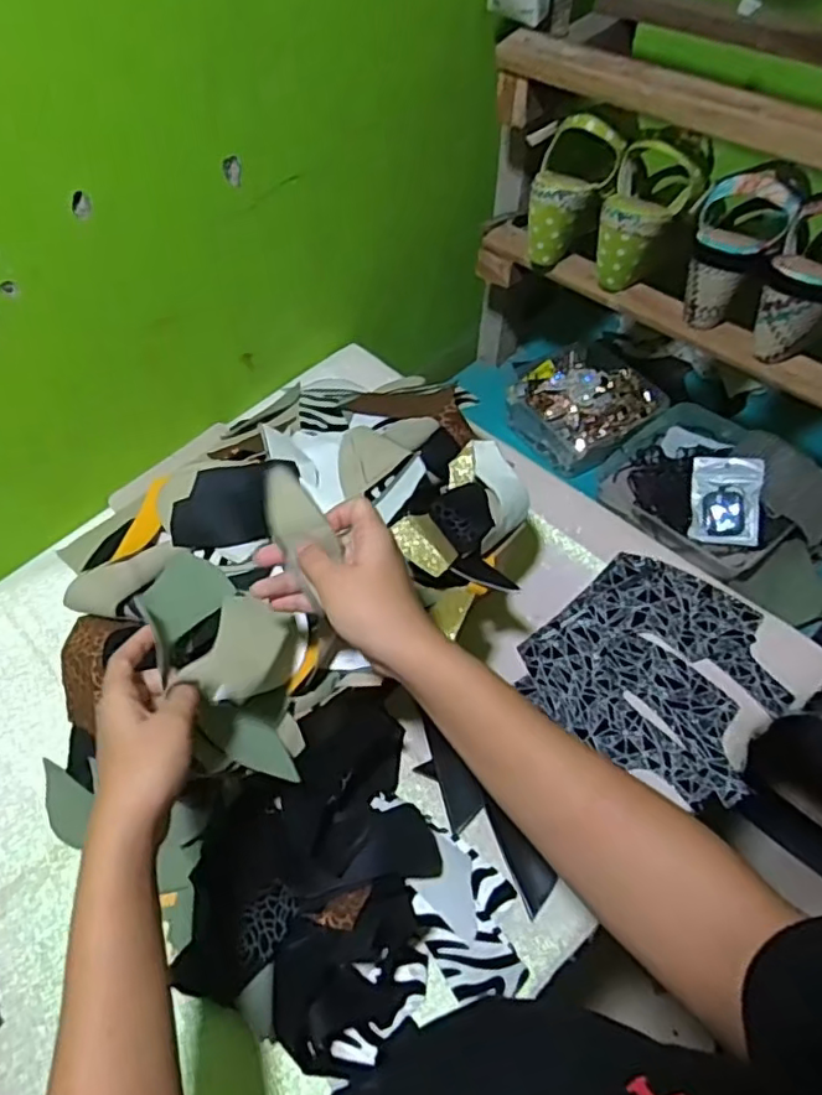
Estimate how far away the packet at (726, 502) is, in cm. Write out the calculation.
Edges: (726, 456), (726, 546)
True size ≈ 10.1 cm
Size in pixels = 546 - 456 = 90 px
Focal length ≈ 710 px
Depth = focal length × true size / size in pixels = 710 × 10.1 / 90 = 79.7 cm
